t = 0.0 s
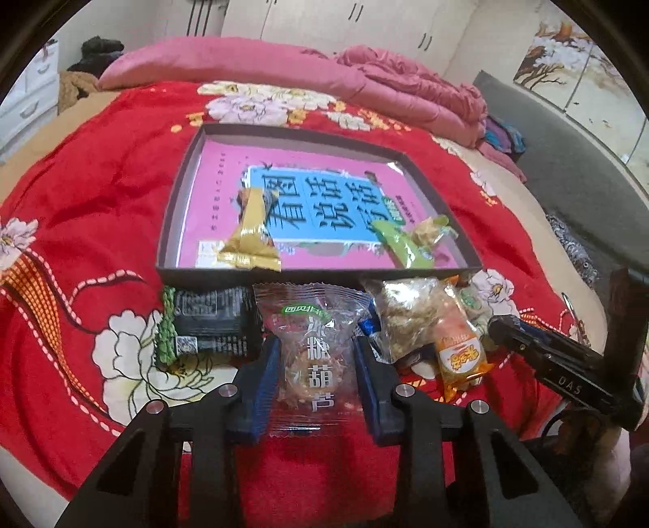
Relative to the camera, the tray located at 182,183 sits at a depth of 19.0 cm.
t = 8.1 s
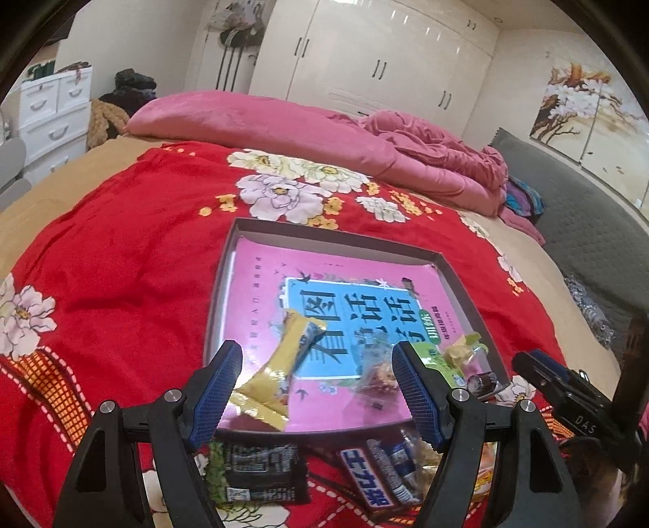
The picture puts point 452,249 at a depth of 41.6 cm.
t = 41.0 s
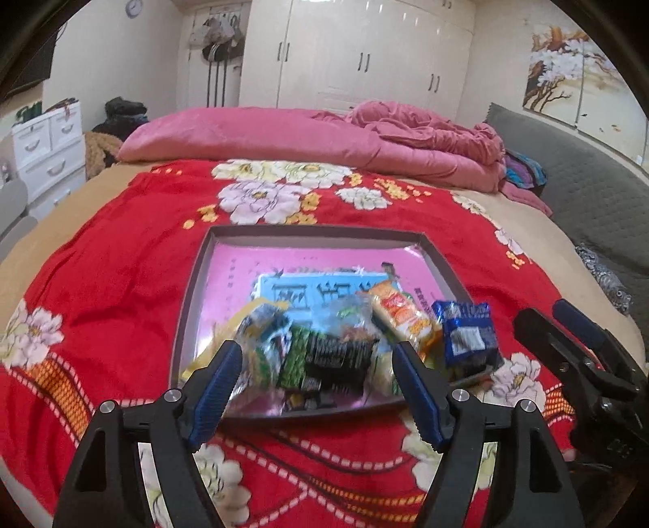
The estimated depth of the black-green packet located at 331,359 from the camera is 16.4 cm.
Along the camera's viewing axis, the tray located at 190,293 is 21.6 cm out.
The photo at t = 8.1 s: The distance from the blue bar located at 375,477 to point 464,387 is 12.8 cm.
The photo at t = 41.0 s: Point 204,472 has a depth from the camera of 12.3 cm.
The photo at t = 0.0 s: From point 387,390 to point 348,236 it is 17.4 cm.
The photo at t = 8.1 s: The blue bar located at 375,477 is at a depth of 12.6 cm.
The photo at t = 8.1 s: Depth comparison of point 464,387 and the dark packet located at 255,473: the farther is point 464,387.
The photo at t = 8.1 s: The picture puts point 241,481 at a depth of 10.6 cm.
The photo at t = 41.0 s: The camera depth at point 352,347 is 17.0 cm.
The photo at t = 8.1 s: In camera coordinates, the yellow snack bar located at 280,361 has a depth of 15.9 cm.
